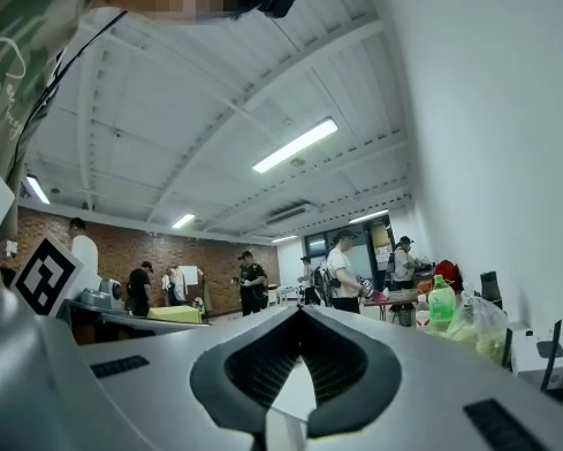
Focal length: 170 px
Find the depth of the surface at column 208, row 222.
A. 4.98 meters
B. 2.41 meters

A

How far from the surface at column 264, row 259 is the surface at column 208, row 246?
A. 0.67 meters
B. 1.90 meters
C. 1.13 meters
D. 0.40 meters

B

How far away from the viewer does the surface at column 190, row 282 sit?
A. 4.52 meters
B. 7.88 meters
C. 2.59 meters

A

